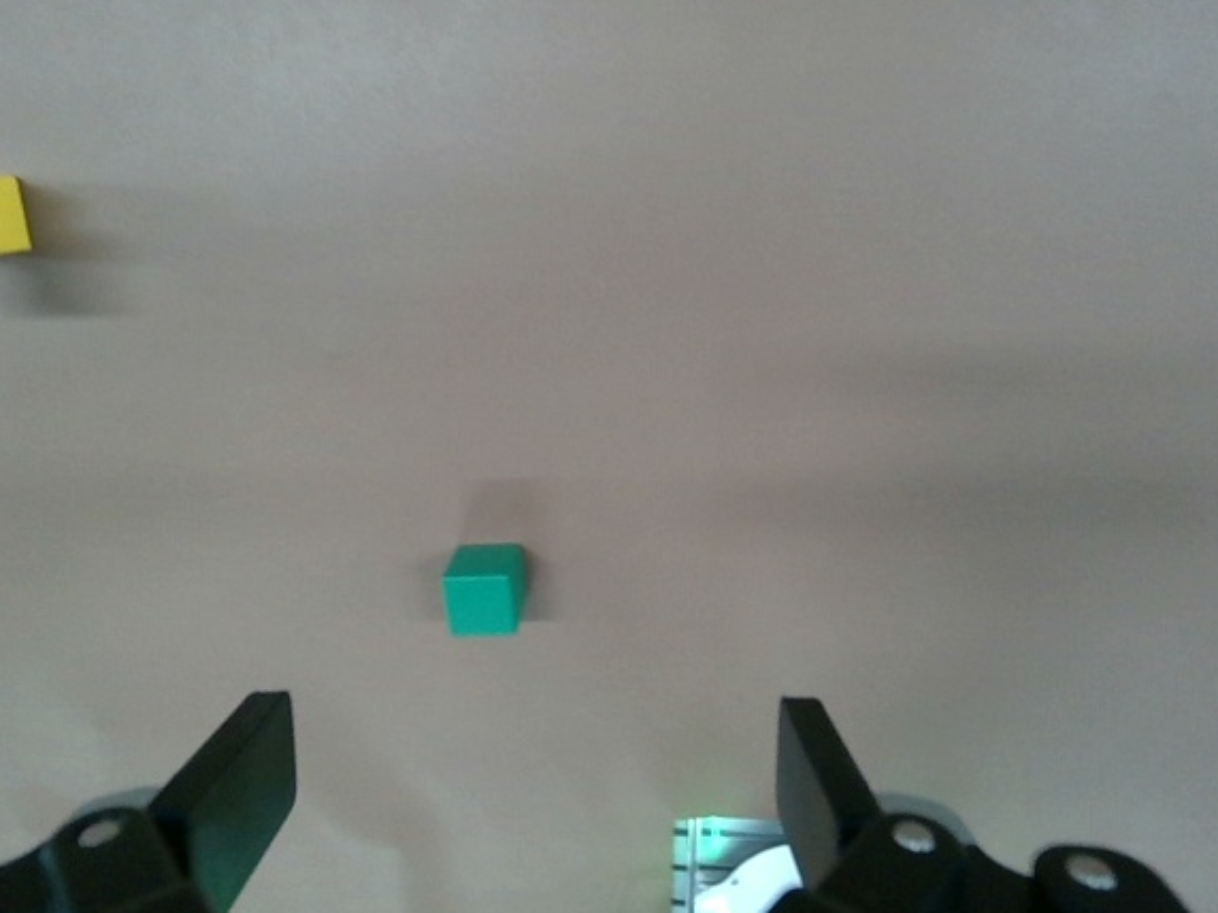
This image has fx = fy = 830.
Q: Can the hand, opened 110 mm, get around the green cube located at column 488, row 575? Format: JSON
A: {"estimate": true}
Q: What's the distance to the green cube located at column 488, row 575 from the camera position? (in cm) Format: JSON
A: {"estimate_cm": 58.5}
